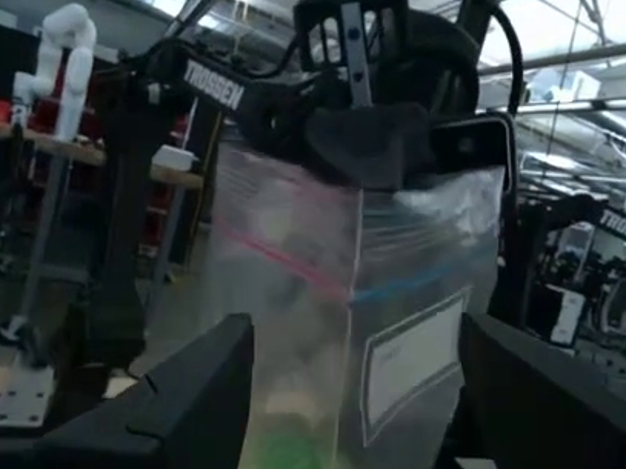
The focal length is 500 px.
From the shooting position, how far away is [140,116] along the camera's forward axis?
527 millimetres

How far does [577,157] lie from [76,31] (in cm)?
446.1

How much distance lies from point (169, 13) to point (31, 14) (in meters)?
1.202

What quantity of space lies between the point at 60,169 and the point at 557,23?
12.043ft

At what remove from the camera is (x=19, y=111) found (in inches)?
101.89

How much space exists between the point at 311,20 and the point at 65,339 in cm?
44.6

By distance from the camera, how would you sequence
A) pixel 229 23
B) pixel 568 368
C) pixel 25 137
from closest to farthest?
pixel 568 368, pixel 25 137, pixel 229 23

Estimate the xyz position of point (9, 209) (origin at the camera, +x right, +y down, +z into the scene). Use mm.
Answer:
(-1940, -156, 3189)

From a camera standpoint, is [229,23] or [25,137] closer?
[25,137]

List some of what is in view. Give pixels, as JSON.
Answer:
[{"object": "bag", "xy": [351, 337]}]

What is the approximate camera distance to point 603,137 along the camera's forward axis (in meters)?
4.831

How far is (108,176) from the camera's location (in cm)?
52.9

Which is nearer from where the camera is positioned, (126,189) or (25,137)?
(126,189)

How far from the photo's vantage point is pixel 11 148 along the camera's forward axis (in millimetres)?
2611

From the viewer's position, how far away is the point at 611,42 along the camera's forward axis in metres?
3.786

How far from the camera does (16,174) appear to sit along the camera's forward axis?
2882 millimetres

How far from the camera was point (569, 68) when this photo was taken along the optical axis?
4.190 meters

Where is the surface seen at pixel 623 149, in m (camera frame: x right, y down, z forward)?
(3.048, -0.828, 4.846)
